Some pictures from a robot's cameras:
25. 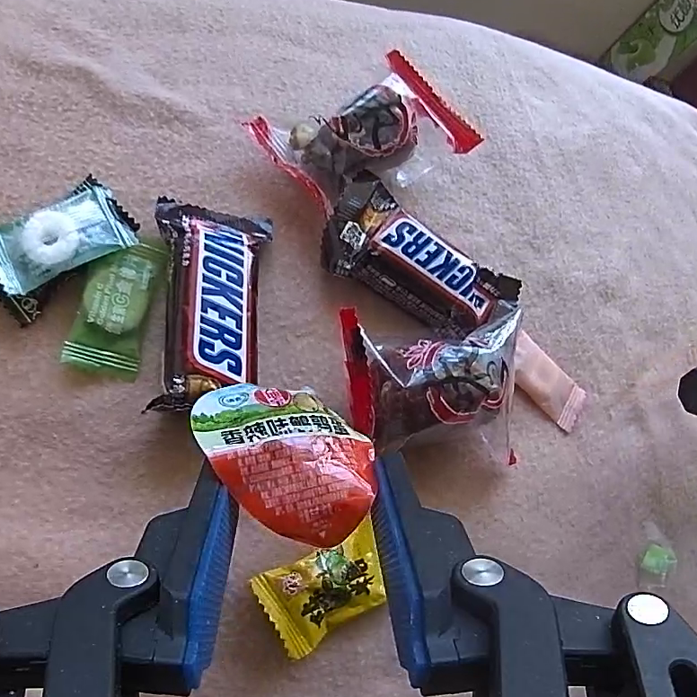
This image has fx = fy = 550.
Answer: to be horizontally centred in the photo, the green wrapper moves right.
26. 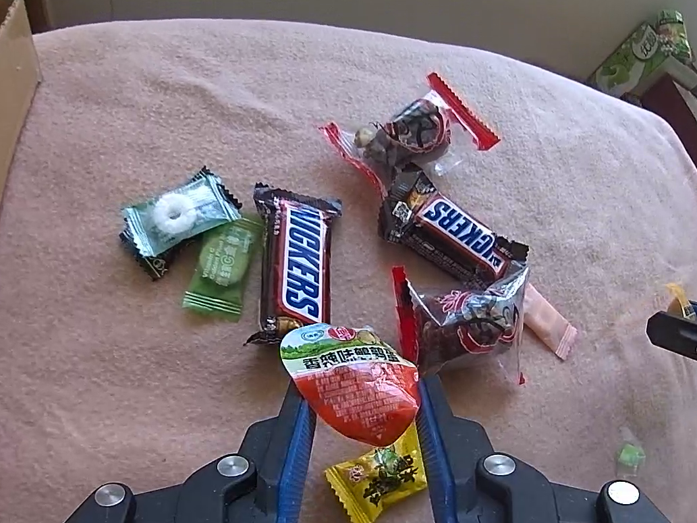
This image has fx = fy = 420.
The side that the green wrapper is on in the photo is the left.
